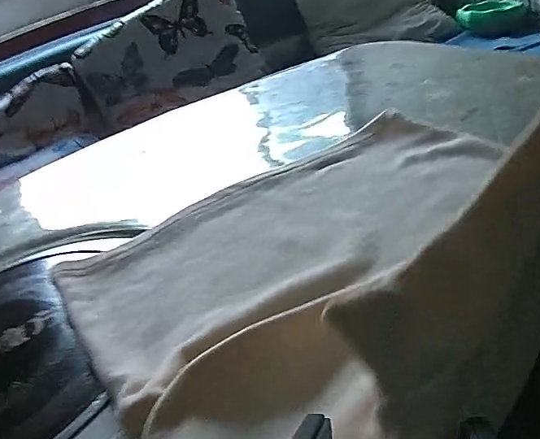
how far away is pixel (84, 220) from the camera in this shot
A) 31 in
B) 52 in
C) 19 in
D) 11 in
C) 19 in
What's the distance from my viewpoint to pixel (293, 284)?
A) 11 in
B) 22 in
A) 11 in
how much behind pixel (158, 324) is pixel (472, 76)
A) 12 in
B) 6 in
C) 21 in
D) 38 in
A) 12 in
